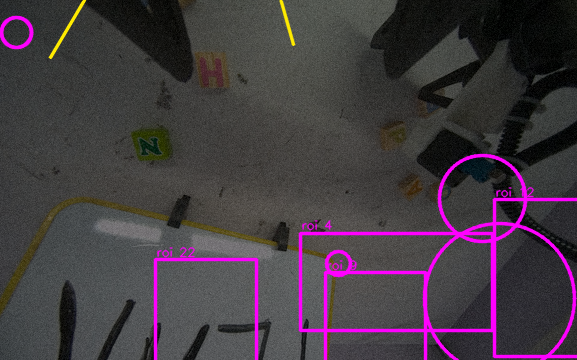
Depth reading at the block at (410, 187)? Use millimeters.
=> Close to 316 mm.
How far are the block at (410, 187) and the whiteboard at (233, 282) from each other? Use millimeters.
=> The distance is about 288 mm.
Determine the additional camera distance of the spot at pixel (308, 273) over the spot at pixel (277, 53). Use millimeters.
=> by 85 mm
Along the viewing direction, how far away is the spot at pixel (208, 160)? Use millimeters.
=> The depth is 251 mm.
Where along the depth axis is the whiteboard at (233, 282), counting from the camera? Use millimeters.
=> That's 257 mm.
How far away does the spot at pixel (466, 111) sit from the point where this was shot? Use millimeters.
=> The camera is 153 mm from the spot at pixel (466, 111).
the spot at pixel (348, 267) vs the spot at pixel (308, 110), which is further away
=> Probably the spot at pixel (348, 267).
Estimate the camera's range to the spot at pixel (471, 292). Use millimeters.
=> That's 517 mm.
